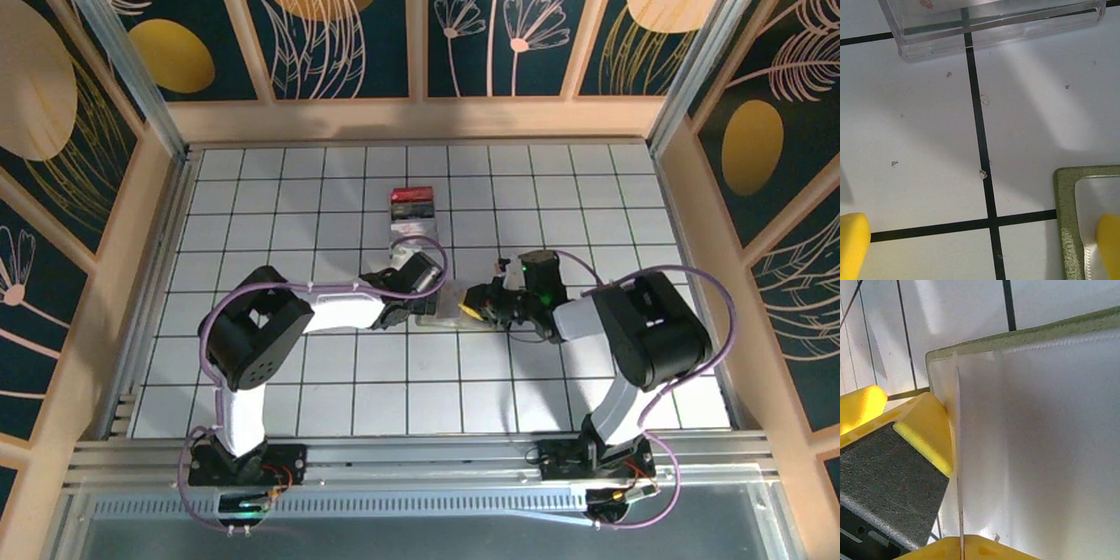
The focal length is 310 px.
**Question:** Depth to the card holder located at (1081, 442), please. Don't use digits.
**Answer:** Three inches

